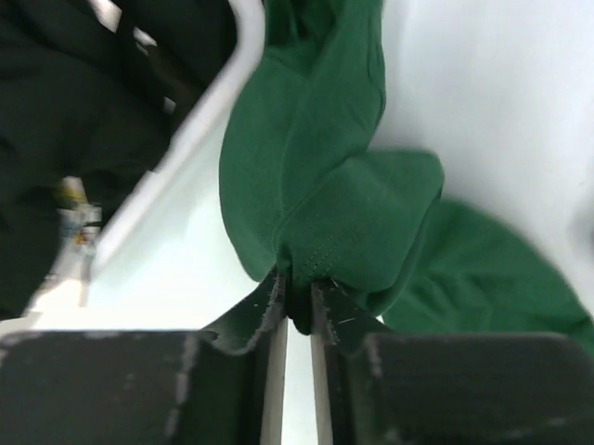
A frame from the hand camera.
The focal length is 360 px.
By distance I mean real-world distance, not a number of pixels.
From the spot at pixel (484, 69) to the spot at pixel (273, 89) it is 17.6 cm.
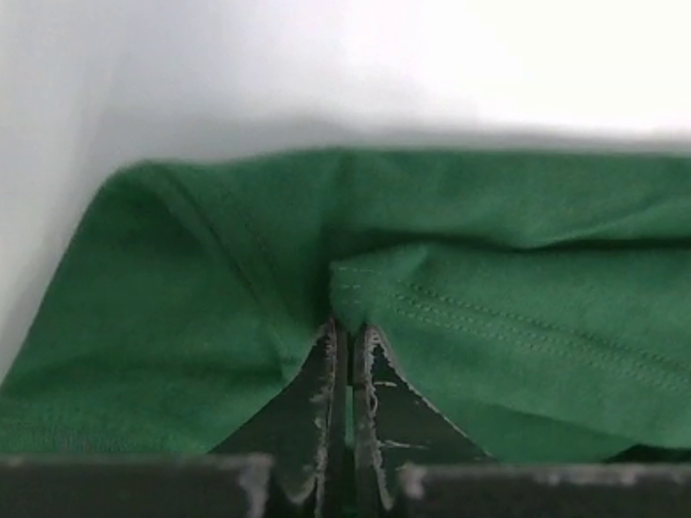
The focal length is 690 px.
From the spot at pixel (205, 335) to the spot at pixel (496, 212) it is 7.2 cm.
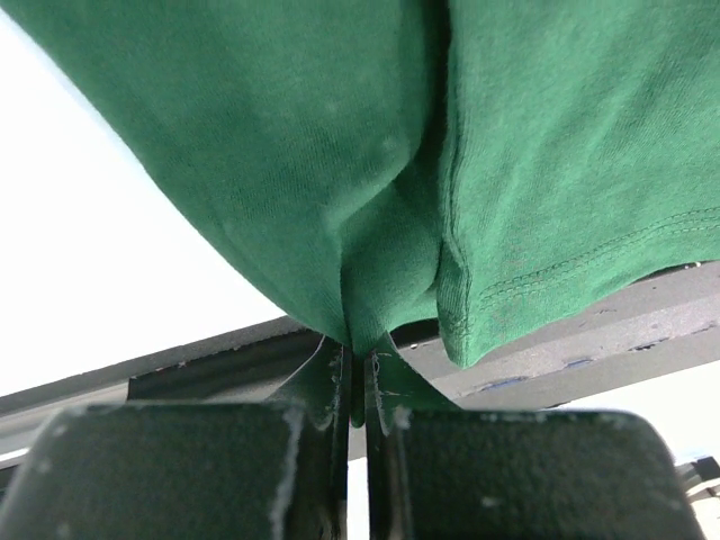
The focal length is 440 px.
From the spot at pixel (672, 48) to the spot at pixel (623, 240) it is 5.5 cm.
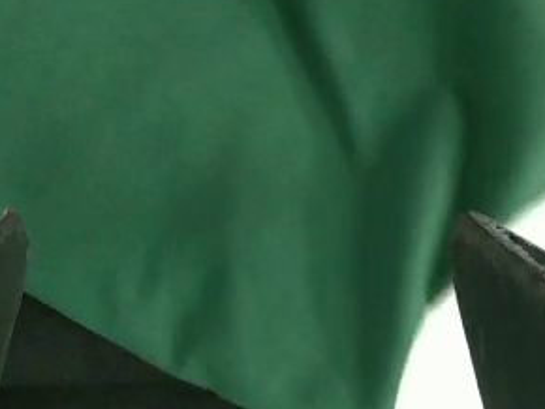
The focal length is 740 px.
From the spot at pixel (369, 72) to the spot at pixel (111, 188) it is 7.7 cm.
